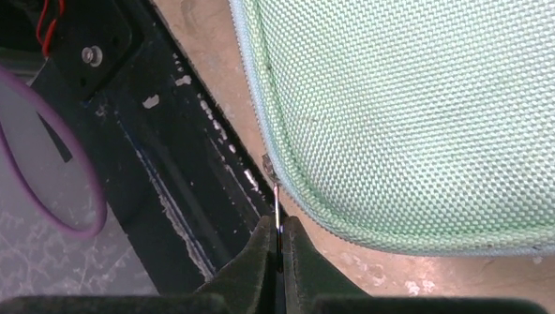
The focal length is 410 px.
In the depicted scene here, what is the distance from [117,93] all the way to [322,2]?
0.20 m

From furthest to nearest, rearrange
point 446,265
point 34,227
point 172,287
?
point 34,227, point 172,287, point 446,265

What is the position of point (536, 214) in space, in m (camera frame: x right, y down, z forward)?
(0.062, 0.014, 0.095)

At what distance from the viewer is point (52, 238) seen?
1.062ft

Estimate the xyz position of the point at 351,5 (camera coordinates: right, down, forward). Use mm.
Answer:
(20, -42, 115)

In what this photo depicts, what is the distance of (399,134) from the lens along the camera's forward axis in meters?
0.11

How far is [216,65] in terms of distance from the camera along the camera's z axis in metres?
0.25

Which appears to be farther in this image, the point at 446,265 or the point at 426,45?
the point at 446,265

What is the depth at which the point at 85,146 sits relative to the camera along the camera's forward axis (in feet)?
0.96

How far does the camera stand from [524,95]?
9.6cm

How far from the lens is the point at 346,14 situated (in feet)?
0.38

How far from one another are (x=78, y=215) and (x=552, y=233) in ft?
1.00

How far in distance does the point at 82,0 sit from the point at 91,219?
152 millimetres

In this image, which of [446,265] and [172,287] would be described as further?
[172,287]

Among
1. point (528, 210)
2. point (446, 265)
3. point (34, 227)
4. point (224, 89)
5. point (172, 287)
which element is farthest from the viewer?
point (34, 227)

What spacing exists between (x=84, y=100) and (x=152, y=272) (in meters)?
0.13

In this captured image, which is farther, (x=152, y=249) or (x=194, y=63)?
(x=152, y=249)

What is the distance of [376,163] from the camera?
0.380 feet

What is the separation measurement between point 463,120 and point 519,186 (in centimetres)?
2.1

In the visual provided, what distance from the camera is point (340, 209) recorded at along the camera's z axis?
124 millimetres

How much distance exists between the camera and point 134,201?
278mm

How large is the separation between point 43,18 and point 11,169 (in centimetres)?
12.6

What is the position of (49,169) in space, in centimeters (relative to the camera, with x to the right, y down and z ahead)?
(-17.7, 1.0, 31.7)
